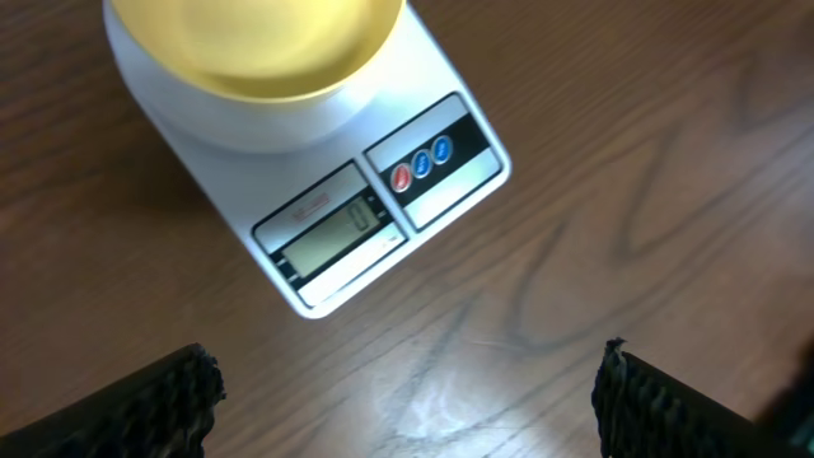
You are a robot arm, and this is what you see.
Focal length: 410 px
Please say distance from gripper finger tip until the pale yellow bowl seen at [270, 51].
~17.4 cm
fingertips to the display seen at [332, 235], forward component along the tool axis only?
~13.0 cm
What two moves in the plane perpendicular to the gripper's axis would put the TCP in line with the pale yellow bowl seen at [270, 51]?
Left: 6.8 cm, up: 6.2 cm
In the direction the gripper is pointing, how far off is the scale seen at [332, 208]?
~13.6 cm
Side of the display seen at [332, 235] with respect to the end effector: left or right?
Left
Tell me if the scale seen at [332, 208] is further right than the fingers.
No
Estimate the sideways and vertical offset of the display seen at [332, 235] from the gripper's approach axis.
Left: 4.2 cm, down: 3.0 cm
